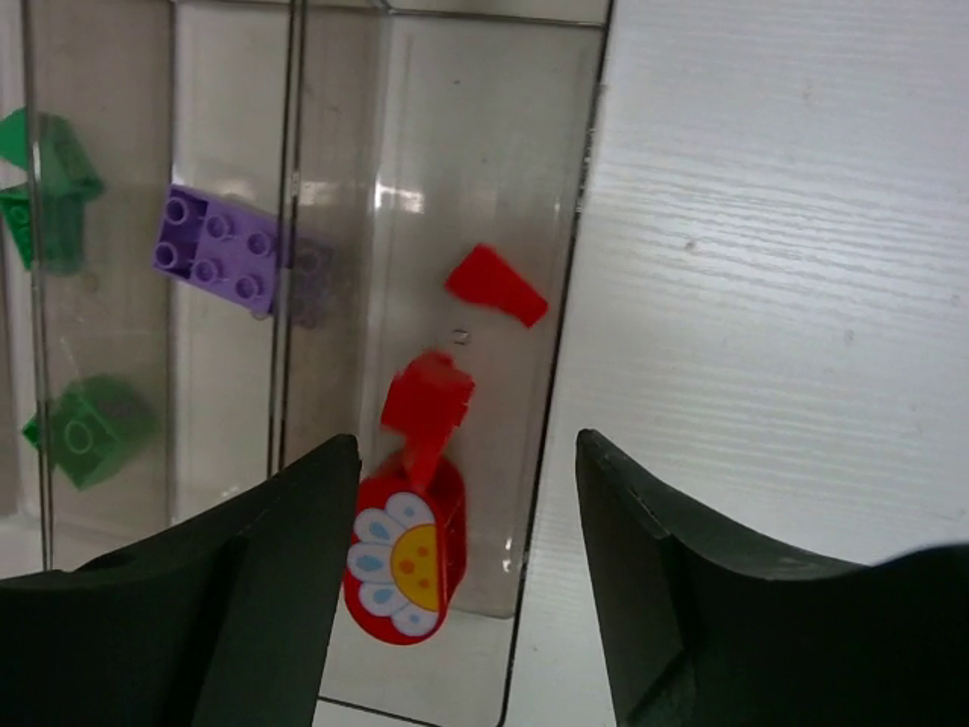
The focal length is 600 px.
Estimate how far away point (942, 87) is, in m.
0.18
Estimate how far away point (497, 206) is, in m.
0.21
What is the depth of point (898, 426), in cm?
20.2
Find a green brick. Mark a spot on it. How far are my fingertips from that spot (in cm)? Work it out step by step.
Where the fingertips would meet: at (466, 445), depth ≈ 14.9 cm
Green brick: at (102, 423), depth ≈ 23.0 cm
Forward = object depth − fingertip depth = 23.0 − 14.9 = 8.1 cm
Right of the fingertips ≈ -14.4 cm
Down from the fingertips ≈ 0.2 cm
Distance = √(forward² + right² + down²) = √(8.1² + (-14.4)² + 0.2²) = 16.5 cm
